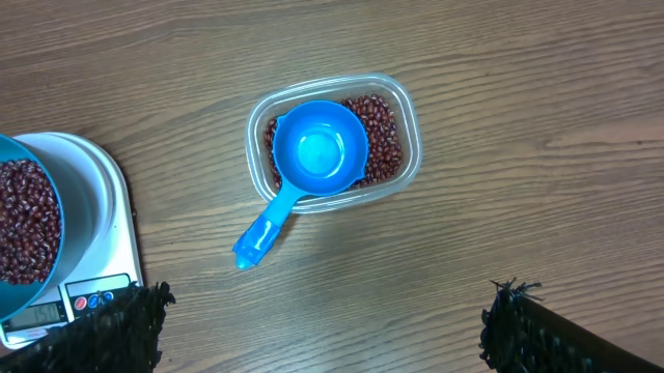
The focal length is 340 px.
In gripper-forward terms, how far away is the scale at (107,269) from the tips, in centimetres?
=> 21.0 cm
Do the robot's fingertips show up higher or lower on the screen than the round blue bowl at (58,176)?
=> lower
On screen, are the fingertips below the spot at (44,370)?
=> no
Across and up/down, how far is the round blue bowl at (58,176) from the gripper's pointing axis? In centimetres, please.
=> left: 23.2 cm; down: 4.1 cm
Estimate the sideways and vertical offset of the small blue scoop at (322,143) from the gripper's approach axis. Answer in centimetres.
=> left: 0.9 cm; down: 3.1 cm
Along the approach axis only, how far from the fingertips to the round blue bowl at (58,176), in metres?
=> 0.188 m
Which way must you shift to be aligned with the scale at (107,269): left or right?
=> left
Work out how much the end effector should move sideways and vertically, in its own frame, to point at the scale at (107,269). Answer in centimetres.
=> left: 23.6 cm; down: 15.8 cm
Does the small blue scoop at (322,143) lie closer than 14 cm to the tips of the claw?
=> no
